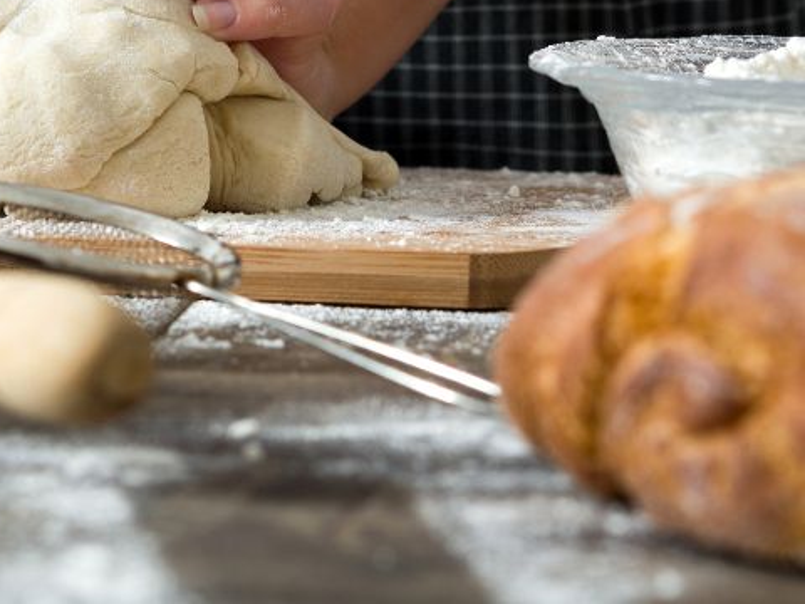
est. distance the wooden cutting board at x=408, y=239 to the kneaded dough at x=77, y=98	5.5 in
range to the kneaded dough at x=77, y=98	36.7 in
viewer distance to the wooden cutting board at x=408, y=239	34.8 in
